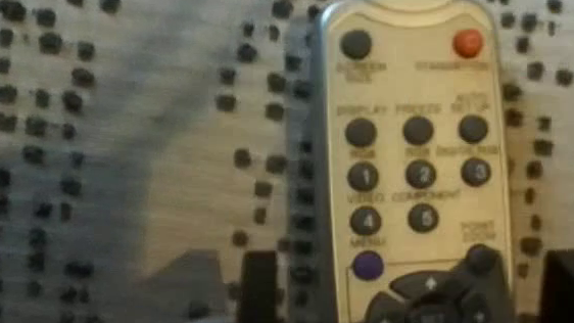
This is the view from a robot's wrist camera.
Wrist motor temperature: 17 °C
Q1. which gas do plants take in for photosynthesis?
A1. Carbon dioxide

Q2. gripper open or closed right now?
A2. The gripper is open.

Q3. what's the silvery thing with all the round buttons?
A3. A remote control

Q4. How far is it from the spot at (174,92) over to the remote at (417,150), in centimetres? Digits only.
A4. 6.2

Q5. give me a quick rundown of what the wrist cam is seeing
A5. A silvery remote with dark round buttons lies on a light surface patterned with dark spots. Dark gripper fingertips show at the bottom edge, on either side of it. The picture is rather blurry.

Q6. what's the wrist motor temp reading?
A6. 17 °C

